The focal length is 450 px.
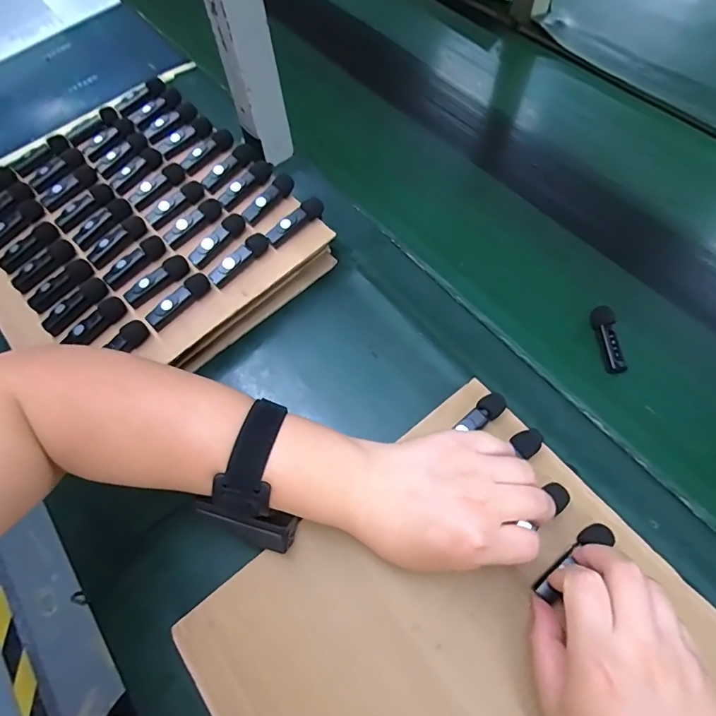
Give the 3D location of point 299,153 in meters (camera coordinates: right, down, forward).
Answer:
(-0.070, -0.241, 0.536)

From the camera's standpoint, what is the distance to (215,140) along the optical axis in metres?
0.494

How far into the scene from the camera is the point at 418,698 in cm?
30.5

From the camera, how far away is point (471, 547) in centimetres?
25.1

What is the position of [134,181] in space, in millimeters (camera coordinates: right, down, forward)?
(-238, -188, 485)

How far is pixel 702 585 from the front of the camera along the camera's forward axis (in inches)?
12.91

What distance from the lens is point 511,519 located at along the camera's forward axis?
265mm

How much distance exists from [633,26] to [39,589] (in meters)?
1.546

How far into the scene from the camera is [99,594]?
357mm

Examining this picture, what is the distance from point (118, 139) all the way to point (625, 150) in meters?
0.654

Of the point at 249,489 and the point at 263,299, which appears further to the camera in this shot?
the point at 263,299

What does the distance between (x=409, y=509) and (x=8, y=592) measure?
1.176 metres

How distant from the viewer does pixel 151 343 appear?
41.4cm

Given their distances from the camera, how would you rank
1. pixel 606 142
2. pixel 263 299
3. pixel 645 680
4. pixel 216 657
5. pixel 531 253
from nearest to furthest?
1. pixel 645 680
2. pixel 216 657
3. pixel 263 299
4. pixel 531 253
5. pixel 606 142

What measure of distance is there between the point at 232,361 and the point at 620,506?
14.07 inches

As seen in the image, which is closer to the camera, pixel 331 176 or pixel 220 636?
pixel 220 636

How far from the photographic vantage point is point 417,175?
1.968ft

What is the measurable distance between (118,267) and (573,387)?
436 mm

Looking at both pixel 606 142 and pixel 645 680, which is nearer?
pixel 645 680

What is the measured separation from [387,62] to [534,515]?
0.670 meters

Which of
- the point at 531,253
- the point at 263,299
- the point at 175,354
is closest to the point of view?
the point at 175,354

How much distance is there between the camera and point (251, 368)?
438 mm

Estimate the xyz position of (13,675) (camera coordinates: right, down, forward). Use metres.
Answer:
(-0.721, 0.665, 0.953)
